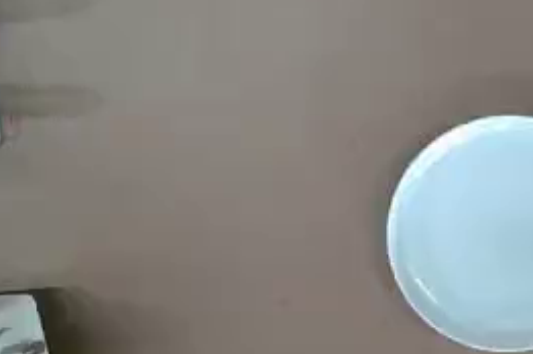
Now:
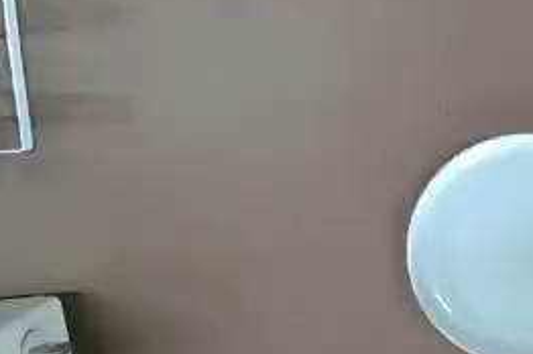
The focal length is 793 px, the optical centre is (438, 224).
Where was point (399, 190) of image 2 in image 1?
[378, 179]
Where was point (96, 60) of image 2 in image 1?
[61, 49]
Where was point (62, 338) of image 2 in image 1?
[36, 337]
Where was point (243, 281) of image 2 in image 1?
[220, 273]
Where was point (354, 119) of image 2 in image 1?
[329, 104]
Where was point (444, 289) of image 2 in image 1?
[426, 276]
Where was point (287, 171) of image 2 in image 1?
[262, 160]
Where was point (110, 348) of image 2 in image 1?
[88, 345]
